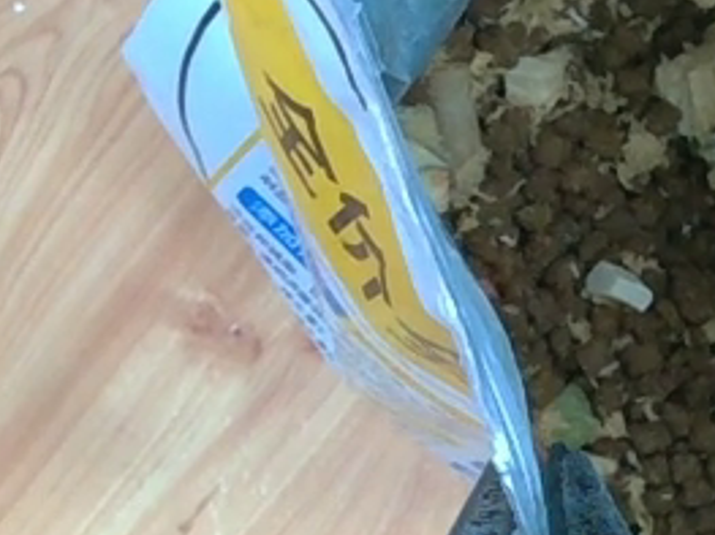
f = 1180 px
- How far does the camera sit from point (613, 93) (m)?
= 0.294
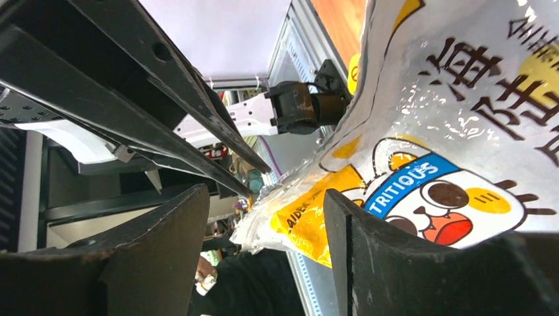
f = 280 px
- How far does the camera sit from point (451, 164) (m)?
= 0.153
